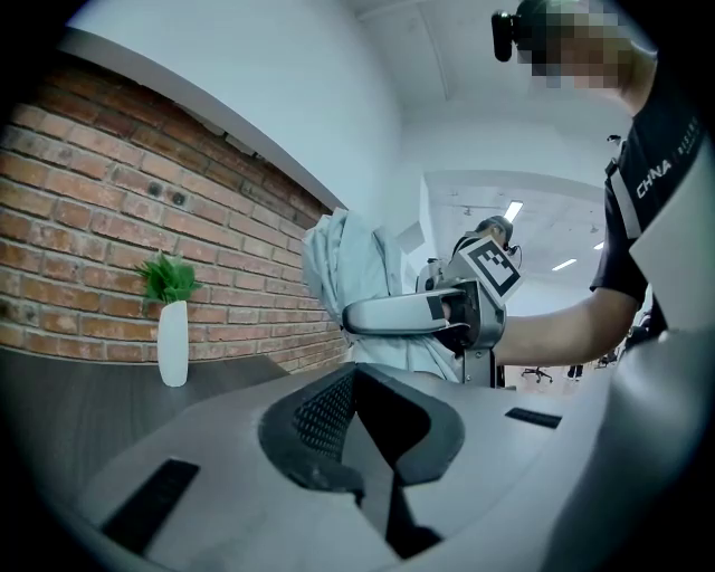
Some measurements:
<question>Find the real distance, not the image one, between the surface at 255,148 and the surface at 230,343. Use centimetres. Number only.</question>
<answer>63.7</answer>
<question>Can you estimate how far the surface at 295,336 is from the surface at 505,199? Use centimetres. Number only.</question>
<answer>367.2</answer>
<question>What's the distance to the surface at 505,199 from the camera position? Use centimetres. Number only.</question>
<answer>220.3</answer>
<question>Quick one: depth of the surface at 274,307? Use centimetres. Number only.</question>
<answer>62.3</answer>
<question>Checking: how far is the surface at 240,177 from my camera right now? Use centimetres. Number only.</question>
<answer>42.7</answer>
